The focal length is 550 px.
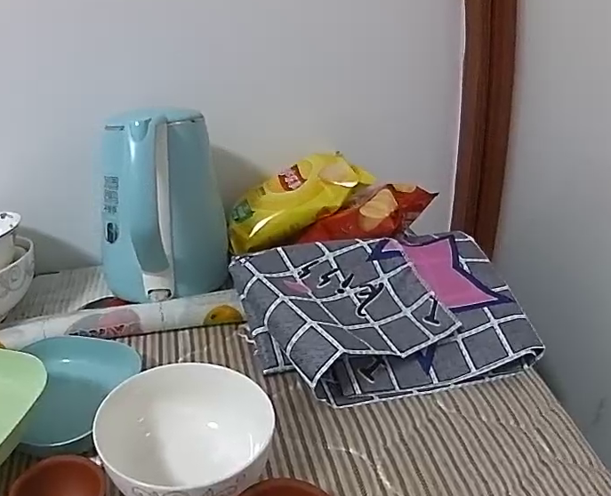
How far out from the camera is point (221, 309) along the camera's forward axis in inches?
21.34

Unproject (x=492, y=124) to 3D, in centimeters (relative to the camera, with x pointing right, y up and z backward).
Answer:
(25.6, 18.1, -72.0)

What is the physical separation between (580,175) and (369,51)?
0.303 m

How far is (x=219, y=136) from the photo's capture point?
2.247ft

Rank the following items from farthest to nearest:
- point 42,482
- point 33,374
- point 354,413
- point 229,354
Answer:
point 229,354
point 354,413
point 33,374
point 42,482

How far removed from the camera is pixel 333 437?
41.2 cm

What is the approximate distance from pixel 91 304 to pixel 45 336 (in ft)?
0.322

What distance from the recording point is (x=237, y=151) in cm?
69.9

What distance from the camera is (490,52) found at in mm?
684

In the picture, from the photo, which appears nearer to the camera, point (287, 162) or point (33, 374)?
point (33, 374)

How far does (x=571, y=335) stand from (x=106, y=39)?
0.657 m

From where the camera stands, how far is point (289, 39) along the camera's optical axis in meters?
0.662

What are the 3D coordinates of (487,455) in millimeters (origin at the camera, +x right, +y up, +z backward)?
(150, -158, -399)

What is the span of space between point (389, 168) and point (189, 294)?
0.346 metres

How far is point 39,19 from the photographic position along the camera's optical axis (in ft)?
1.863

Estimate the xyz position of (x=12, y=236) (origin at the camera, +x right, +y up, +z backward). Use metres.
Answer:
(-0.319, 0.027, -0.546)

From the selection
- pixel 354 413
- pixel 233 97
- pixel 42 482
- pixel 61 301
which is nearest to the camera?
pixel 42 482

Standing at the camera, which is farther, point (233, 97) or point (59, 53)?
point (233, 97)

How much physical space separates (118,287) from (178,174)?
0.479ft

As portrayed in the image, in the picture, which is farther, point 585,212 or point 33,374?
point 585,212

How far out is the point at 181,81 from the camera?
647 mm

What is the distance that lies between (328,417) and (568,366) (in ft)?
1.174

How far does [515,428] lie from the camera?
0.430 m
